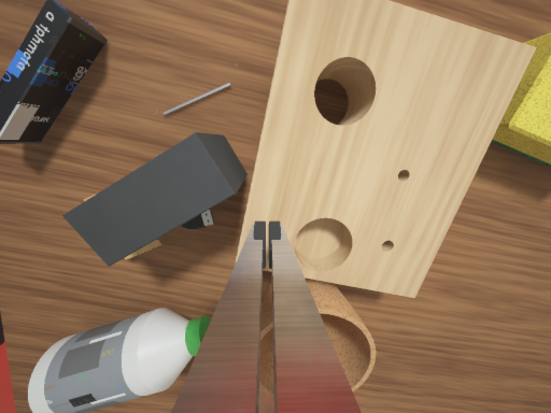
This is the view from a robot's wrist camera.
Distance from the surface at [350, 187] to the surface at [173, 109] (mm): 148
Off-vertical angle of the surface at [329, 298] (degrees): 7
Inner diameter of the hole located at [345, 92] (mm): 38
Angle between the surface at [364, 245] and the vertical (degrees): 90
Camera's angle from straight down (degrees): 17
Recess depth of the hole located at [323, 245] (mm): 19
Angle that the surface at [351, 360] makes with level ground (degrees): 83
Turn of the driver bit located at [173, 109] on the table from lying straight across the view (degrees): 22
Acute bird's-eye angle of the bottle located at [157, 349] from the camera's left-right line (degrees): 18
